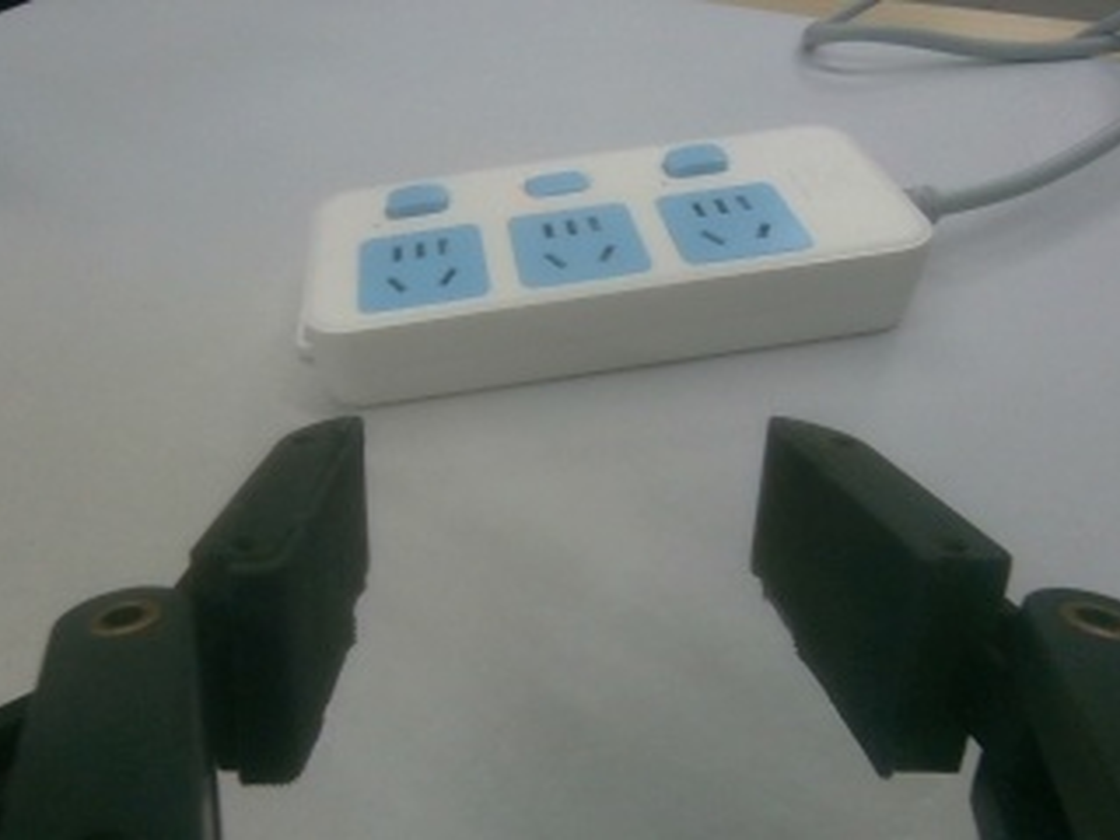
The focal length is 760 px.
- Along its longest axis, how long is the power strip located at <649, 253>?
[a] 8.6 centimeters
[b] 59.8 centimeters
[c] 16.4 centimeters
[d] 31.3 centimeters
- [c] 16.4 centimeters
